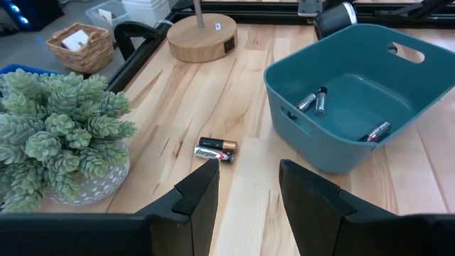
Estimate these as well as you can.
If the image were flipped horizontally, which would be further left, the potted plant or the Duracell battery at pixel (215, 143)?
the Duracell battery
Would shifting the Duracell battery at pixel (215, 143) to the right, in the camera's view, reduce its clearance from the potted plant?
no
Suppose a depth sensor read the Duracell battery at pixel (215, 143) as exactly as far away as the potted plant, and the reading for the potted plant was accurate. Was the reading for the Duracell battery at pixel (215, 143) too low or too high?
too low
